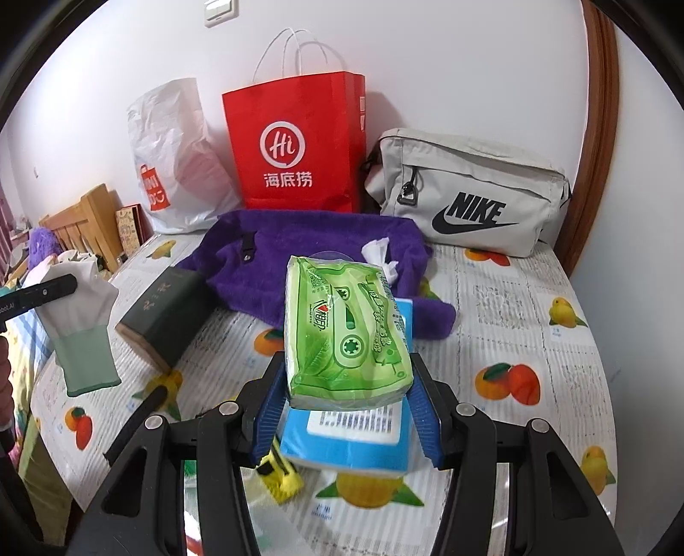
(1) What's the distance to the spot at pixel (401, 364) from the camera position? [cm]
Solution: 10.1
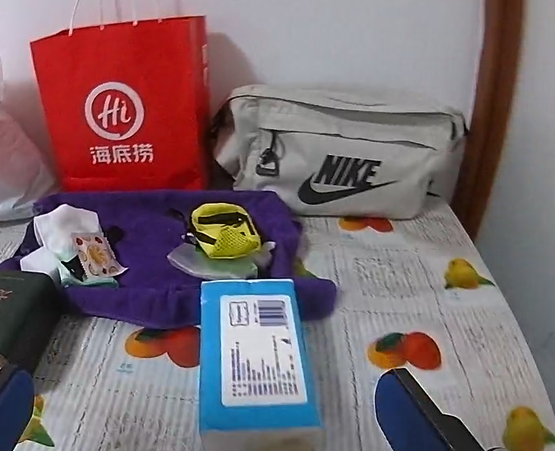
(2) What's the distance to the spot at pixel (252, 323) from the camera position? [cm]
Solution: 33.7
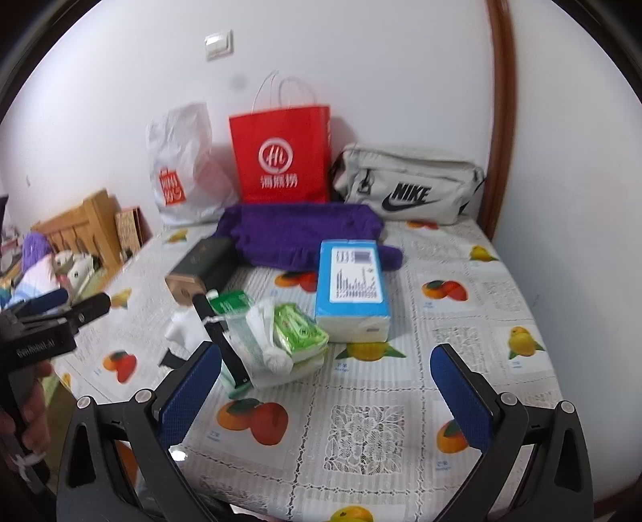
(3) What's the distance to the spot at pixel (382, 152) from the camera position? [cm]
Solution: 51.4
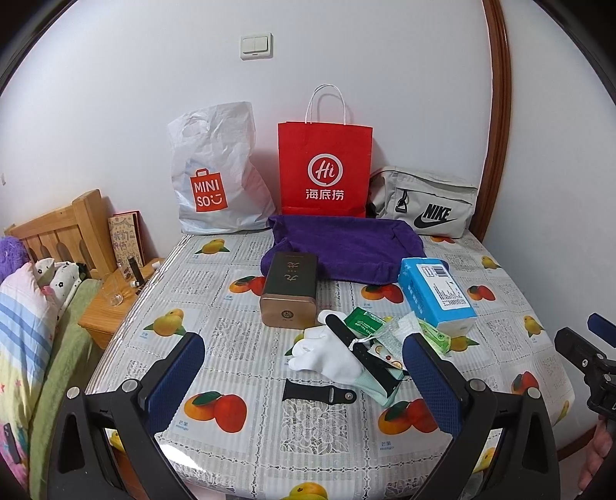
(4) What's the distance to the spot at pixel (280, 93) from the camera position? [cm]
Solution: 52.3
